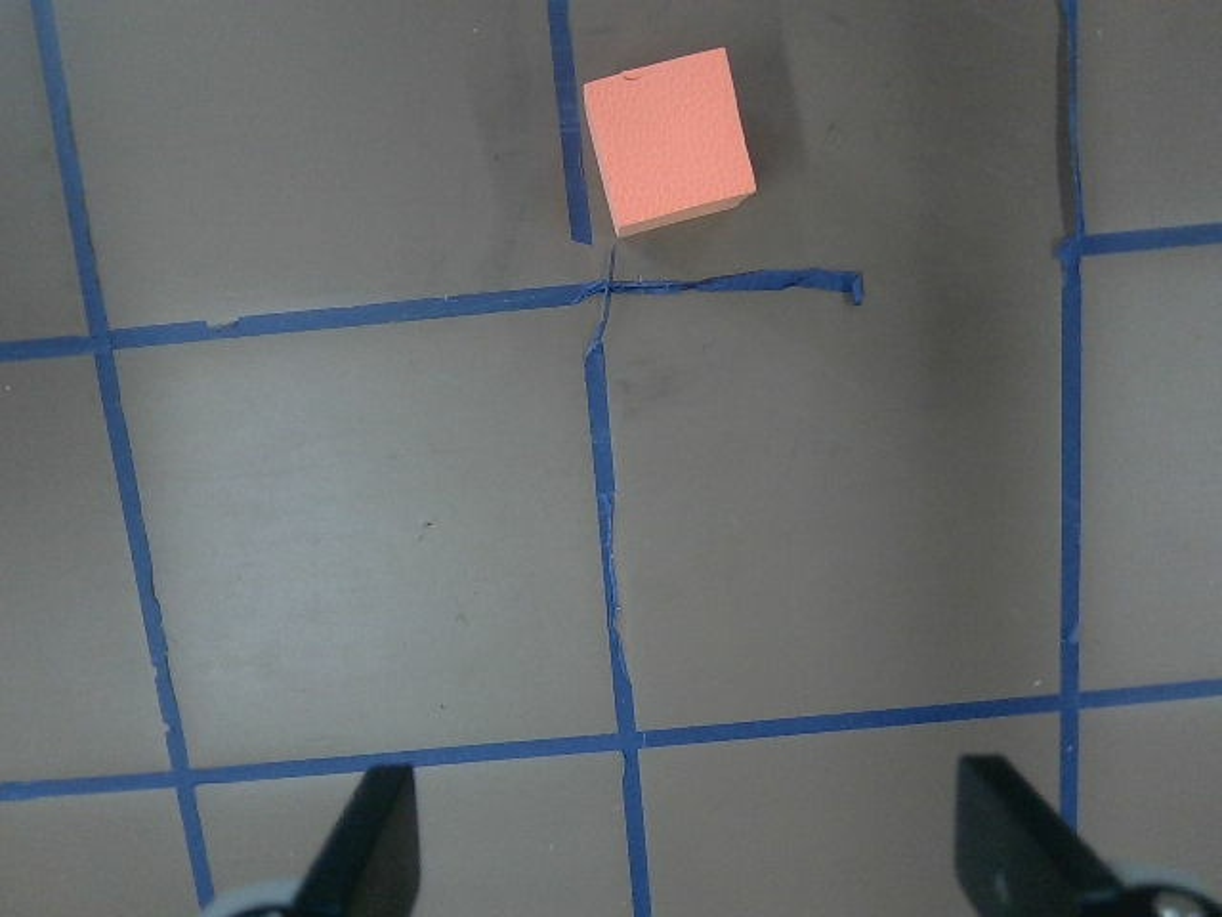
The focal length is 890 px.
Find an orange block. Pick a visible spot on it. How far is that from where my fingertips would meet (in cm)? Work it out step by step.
Where the fingertips would meet: pixel (680, 780), depth ≈ 16.0 cm
Orange block: pixel (663, 119), depth ≈ 35.9 cm
Forward = object depth - fingertip depth = 35.9 - 16.0 = 19.9 cm
Right of the fingertips ≈ 0.8 cm
Down from the fingertips ≈ -19.6 cm
Straight-line distance = √(forward² + right² + down²) = √(19.9² + 0.8² + (-19.6)²) = 27.9 cm
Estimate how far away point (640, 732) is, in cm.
47.6
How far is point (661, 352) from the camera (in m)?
0.437
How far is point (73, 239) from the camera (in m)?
0.426
